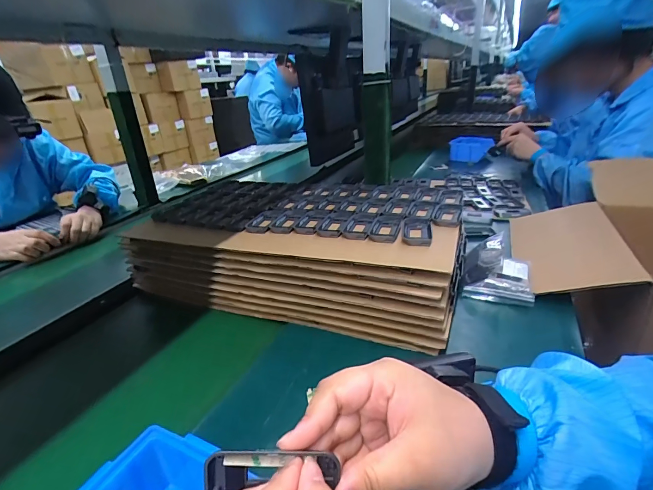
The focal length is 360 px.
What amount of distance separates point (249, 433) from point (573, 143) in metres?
1.16

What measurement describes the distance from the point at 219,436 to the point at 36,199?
1.05 m

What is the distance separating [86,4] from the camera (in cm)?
78.5

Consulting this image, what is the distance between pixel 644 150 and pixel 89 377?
3.736 feet

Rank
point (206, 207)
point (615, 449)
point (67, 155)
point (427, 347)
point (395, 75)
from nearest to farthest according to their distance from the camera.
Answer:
point (615, 449)
point (427, 347)
point (206, 207)
point (67, 155)
point (395, 75)

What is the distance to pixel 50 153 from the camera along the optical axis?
1033 mm

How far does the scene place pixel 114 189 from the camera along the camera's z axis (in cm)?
103.3

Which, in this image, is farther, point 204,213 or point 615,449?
point 204,213

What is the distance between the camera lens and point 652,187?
0.69m

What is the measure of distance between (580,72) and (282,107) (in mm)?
1815

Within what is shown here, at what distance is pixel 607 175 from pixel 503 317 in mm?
455

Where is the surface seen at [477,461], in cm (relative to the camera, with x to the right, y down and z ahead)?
(9.0, 12.8, 21.3)

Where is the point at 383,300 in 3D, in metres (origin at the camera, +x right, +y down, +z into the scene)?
(0.068, 0.066, 0.430)

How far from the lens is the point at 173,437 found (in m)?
0.28

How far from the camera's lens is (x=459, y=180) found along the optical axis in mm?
1019

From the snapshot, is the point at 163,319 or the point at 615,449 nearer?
the point at 615,449

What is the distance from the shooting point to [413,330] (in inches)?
16.81

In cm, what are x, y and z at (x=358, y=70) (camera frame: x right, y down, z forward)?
(11.0, -59.8, 123.2)

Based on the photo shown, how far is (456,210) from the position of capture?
540 mm

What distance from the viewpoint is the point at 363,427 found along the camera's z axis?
0.24 metres

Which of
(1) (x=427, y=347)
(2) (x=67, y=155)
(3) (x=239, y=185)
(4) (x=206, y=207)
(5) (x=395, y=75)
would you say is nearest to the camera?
(1) (x=427, y=347)

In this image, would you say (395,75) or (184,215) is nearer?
(184,215)

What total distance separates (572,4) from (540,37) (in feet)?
2.17
